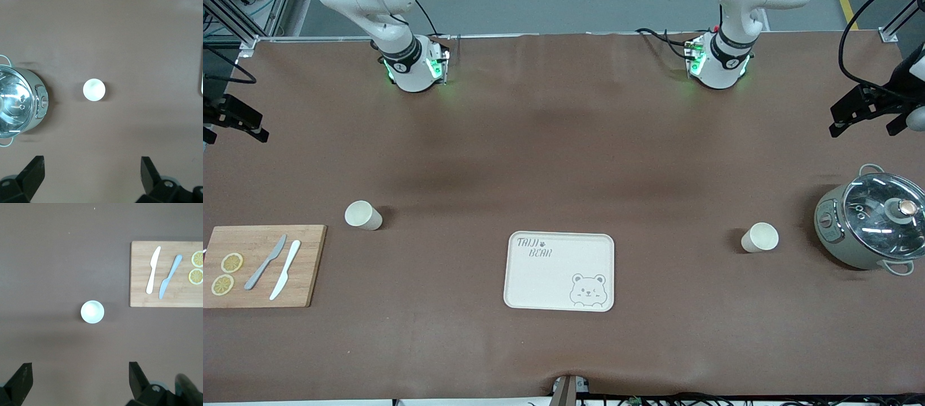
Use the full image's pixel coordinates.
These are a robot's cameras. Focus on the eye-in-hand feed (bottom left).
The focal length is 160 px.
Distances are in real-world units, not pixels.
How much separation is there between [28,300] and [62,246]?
23.7 centimetres

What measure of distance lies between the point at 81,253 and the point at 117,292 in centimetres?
19.9

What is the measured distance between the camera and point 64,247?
23.43 inches

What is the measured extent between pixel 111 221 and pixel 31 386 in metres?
0.60

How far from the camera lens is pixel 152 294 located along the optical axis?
0.62 meters

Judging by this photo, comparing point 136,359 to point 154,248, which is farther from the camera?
point 136,359

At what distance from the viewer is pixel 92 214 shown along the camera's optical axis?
1.942ft

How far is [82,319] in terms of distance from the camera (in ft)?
2.04

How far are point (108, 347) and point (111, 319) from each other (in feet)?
0.36

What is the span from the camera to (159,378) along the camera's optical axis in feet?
2.16

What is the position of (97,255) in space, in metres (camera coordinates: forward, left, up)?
(0.605, 0.014, 0.181)

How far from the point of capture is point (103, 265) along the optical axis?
2.000 feet

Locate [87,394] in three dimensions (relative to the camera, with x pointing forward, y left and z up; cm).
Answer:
(64.7, 5.7, -36.0)

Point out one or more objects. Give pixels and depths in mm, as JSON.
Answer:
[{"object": "board", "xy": [176, 273], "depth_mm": 617}, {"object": "cup", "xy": [92, 312], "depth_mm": 599}]

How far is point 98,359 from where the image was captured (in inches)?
25.13

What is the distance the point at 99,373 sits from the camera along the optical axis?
2.110 feet

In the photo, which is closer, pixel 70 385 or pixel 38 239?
pixel 38 239
